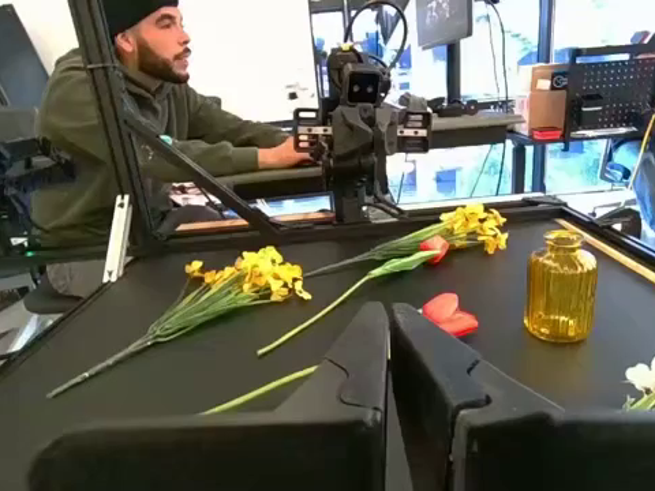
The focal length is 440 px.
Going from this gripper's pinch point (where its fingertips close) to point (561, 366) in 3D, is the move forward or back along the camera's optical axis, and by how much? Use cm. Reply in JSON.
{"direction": "forward", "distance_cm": 26.3}

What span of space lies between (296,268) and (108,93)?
0.406m

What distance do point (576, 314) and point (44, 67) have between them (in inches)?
144.11

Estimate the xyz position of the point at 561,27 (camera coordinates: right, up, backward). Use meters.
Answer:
(1.723, 1.603, -3.120)

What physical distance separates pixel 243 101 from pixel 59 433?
3.061m

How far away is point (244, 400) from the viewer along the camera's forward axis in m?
0.376

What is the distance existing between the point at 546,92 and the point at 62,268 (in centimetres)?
221.4

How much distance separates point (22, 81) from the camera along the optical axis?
287.8cm

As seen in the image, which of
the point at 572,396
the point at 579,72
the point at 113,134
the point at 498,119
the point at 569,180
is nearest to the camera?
the point at 572,396

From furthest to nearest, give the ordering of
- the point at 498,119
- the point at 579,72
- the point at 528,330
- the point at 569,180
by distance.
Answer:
the point at 569,180, the point at 579,72, the point at 498,119, the point at 528,330

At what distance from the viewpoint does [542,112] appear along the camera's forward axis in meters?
2.185

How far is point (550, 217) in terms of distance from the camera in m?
0.738

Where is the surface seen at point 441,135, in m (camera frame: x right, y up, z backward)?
(0.275, 0.264, -1.046)

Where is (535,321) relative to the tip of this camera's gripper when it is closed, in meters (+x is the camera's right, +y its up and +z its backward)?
(0.181, -0.054, -0.301)

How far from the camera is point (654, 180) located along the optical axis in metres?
2.200

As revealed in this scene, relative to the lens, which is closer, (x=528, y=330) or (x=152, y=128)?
(x=528, y=330)

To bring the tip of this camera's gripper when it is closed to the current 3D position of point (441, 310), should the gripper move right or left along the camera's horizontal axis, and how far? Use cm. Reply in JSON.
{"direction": "right", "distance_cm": 9.8}

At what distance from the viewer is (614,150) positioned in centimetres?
251.5

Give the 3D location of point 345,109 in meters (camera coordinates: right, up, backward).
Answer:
(0.024, 0.170, -0.552)

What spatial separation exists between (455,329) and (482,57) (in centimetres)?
320.7

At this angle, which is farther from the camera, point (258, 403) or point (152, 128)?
point (152, 128)

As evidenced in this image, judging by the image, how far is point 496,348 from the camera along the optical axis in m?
0.406

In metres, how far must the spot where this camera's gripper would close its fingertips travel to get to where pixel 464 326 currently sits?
0.345

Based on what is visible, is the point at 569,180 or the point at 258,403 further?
the point at 569,180

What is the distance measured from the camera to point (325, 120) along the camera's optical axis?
0.585 m

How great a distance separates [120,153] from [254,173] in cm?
40.6

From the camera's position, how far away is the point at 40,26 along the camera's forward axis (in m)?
2.979
